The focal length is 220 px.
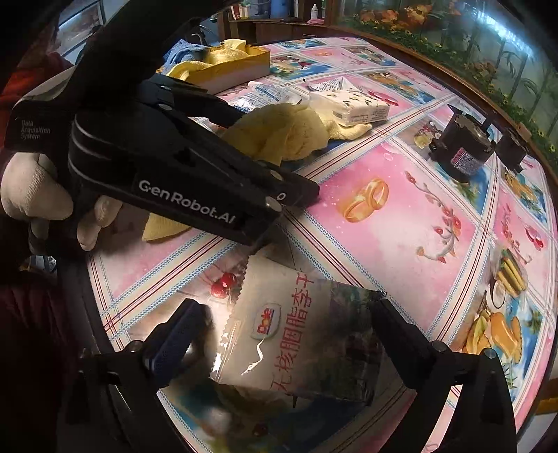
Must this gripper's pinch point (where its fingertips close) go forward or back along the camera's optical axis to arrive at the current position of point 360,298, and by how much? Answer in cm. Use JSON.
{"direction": "back", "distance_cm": 2.5}

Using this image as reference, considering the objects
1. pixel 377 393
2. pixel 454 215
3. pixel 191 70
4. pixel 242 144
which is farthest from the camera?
pixel 191 70

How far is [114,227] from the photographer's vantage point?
13.3 centimetres

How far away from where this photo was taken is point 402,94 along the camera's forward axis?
0.817ft

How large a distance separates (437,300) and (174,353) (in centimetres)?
15.5

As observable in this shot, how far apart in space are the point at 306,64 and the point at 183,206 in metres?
0.378

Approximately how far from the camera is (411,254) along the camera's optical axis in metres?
0.129

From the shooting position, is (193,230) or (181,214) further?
(193,230)

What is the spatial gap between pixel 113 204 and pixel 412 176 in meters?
0.224

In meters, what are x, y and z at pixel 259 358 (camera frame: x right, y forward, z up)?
(-0.012, 0.092, -0.057)

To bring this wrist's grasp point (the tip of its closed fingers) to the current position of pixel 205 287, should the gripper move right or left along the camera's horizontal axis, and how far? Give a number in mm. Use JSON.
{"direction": "left", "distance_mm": 47}

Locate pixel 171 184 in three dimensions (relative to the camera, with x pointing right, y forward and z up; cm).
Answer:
(-3.6, 5.9, 1.7)

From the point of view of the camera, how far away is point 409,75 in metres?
0.321

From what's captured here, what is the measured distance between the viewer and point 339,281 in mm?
121

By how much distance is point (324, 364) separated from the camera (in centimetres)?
9.2

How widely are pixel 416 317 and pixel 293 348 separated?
7.9 cm

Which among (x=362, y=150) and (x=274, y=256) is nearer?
(x=274, y=256)

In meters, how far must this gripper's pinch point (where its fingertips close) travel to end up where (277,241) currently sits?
0.036

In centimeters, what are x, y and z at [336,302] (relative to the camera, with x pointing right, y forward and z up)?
(2.6, 10.2, -3.1)

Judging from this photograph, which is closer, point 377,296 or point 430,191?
point 377,296

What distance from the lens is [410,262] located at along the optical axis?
0.126 meters

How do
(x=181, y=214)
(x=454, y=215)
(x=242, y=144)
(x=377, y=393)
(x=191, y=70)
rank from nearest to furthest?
(x=181, y=214)
(x=377, y=393)
(x=242, y=144)
(x=454, y=215)
(x=191, y=70)

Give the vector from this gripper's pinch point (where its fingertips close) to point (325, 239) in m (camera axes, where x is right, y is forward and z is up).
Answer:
(0.025, 0.003, 0.037)

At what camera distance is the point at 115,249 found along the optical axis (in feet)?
0.410

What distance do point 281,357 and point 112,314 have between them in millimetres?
115

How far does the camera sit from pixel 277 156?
12.9cm

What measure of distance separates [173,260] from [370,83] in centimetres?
36.0
